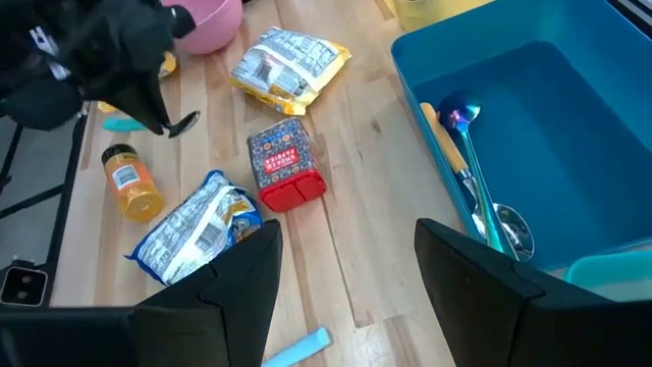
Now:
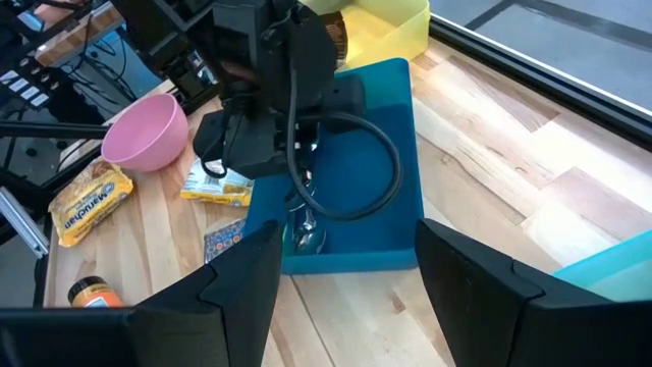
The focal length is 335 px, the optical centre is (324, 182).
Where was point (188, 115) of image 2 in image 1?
[245, 3]
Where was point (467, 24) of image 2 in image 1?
out of view
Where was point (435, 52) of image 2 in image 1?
out of view
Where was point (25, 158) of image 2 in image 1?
hidden
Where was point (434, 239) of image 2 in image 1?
on the gripper
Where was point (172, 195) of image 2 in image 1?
[213, 83]
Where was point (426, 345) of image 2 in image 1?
hidden
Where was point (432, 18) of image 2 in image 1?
out of view
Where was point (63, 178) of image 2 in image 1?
hidden
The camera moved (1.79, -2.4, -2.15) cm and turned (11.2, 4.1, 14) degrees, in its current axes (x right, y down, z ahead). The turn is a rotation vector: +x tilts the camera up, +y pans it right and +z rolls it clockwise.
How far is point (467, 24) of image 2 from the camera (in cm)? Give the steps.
In image 1: out of view, so can't triangulate
Depth ≈ 175.7 cm
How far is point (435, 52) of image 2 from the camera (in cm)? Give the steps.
In image 1: out of view, so can't triangulate
Depth ≈ 48.9 cm
